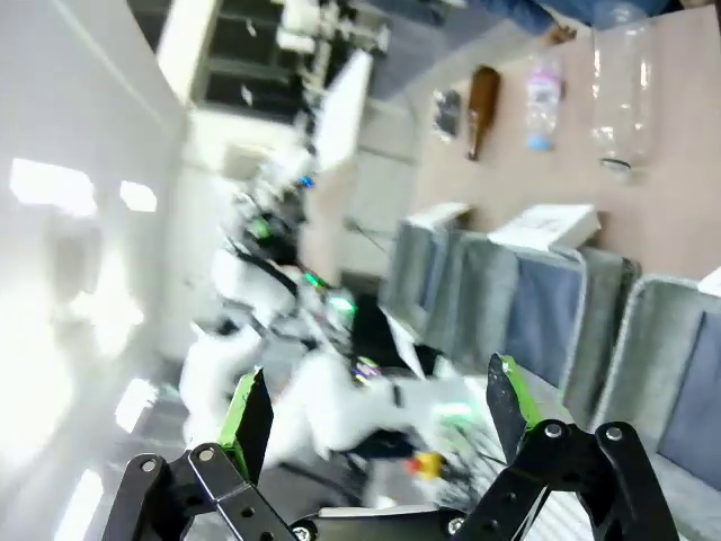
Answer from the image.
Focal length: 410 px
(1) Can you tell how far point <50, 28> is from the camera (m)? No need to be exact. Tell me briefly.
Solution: Point <50, 28> sits 1.5 m from the camera.
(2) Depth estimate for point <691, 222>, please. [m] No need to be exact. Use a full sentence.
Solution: From the look of it, point <691, 222> is 0.3 m from the camera.
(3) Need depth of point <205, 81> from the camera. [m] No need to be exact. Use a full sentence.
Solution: In this image, the depth of point <205, 81> is roughly 4.8 m.
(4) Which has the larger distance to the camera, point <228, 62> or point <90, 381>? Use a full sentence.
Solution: Between point <228, 62> and point <90, 381>, the object deeper in the scene is point <228, 62>.
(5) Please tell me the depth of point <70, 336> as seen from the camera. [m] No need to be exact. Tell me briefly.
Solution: Point <70, 336> appears at a camera distance of 2.4 m.
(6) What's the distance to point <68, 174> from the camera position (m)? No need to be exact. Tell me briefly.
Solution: Measured from the camera, point <68, 174> is 2.2 m away.
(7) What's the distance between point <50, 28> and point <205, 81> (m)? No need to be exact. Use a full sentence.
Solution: Measured point to point, point <50, 28> and point <205, 81> are 3.5 m apart.
